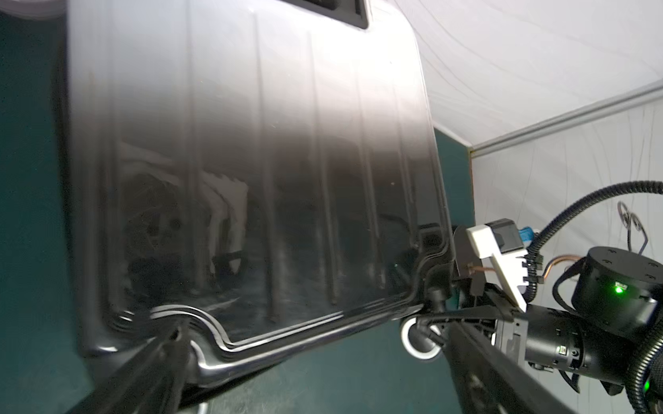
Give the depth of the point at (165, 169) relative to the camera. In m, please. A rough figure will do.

Approximately 0.18 metres.

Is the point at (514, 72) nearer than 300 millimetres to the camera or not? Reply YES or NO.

NO

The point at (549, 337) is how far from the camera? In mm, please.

Around 288 millimetres.

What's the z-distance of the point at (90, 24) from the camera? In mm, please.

Maybe 159 millimetres.

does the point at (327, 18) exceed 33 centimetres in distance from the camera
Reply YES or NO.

NO

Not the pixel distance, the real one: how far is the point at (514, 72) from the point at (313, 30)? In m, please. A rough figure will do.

That's roughly 0.54 metres.

